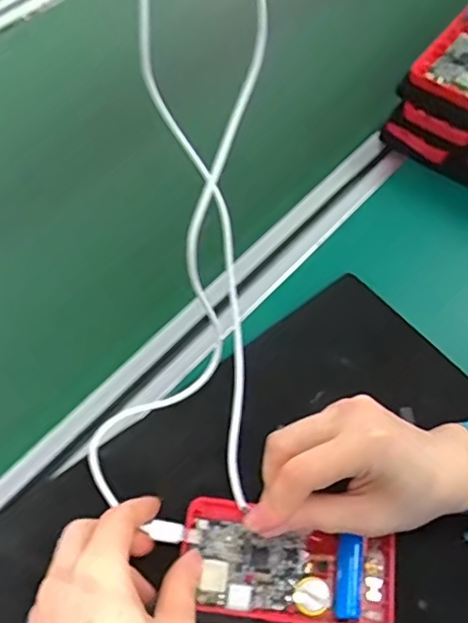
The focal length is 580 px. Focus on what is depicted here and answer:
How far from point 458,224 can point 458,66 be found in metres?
0.124

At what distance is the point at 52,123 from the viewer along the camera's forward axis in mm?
560

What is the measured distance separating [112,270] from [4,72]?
0.233 m

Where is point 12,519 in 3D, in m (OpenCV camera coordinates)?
(-0.139, 0.131, 0.361)

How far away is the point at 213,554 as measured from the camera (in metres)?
0.327

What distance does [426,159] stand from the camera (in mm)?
508

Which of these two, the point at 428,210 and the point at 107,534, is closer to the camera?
the point at 107,534

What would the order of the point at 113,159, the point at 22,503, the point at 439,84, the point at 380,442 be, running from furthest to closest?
1. the point at 113,159
2. the point at 439,84
3. the point at 22,503
4. the point at 380,442

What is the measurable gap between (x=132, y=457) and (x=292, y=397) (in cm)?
12.2

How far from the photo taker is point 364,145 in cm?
53.5

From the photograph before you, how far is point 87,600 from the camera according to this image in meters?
0.250

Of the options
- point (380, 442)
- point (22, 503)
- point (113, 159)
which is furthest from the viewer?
point (113, 159)

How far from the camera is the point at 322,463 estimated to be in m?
0.276

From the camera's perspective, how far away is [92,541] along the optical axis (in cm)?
28.4

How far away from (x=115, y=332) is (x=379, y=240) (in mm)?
272

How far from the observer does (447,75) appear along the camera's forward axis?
47.4 cm

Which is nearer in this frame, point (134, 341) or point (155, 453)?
point (155, 453)

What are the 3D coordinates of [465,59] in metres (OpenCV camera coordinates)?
(0.186, -0.202, 0.479)

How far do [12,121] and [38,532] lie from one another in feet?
1.275

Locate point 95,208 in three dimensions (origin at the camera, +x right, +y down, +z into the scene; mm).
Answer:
(-128, -94, 555)

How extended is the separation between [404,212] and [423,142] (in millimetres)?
62

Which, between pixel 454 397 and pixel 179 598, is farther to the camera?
pixel 454 397

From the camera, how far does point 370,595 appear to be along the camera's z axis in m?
0.315
